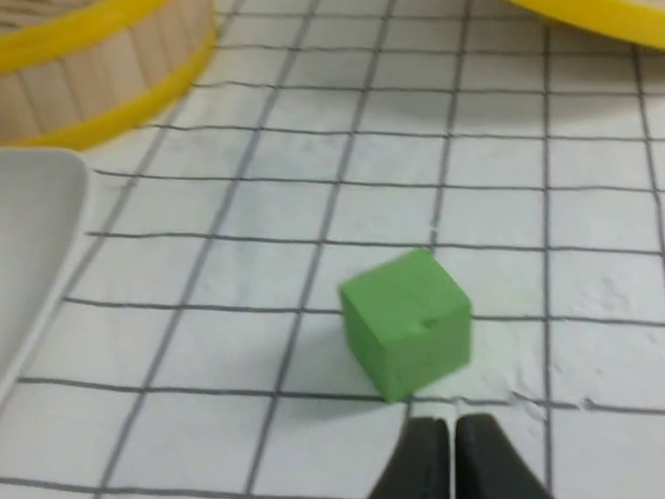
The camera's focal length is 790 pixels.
Input: I need the actual distance from point 332,450 to point 405,225, not the on-screen one. Answer in a sentence.
Output: A string stretched from point 332,450 to point 405,225 would measure 4.5 in.
Input: I'd like to know how much farther point 276,55 is than point 24,265 from where the camera is. Answer in a sentence.
Output: The camera's distance to point 276,55 is greater than its distance to point 24,265 by 4.8 in.
Input: Tell me the distance from the viewpoint to point 405,225. Answer in a sentence.
Output: Point 405,225 appears at a camera distance of 13.5 in.
Input: Seen from the camera, which is farther off, point 332,450 or point 554,56? Answer in a sentence.
Output: Seen from the camera, of point 332,450 and point 554,56 the further one is point 554,56.
Input: Estimate, in the real 3D scene, the distance from point 24,242 to point 554,56. Answer in a sentence.
Output: In the real scene, point 24,242 and point 554,56 are separated by 11.1 in, point to point.
Input: Need to know the nearer one: point 656,396 or point 24,242. Answer in a sentence.
Output: Of point 656,396 and point 24,242, the camera is closer to point 656,396.
Input: Determine the distance from point 656,396 to point 276,55. Answer in a sentence.
Output: Going straight from point 656,396 to point 276,55 covers 11.4 in.
